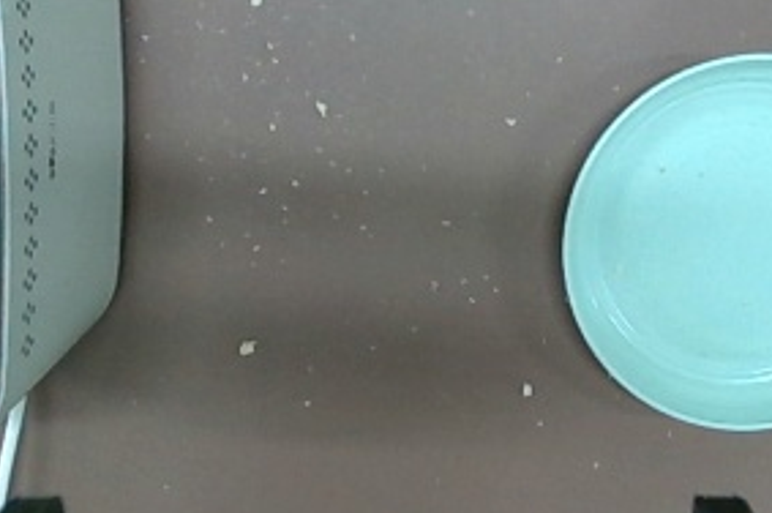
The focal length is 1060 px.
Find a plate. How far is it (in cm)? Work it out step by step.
Pixel: (754, 227)
Opposite edges: (752, 55), (752, 429)
Apparent size = 429 - 55 = 374 px
Real size ≈ 19.9 cm
Distance = focal length × real size / apparent size = 1060 × 19.9 / 374 = 56.4 cm
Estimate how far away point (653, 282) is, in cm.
55.7
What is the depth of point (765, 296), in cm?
56.1
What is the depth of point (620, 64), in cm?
54.8
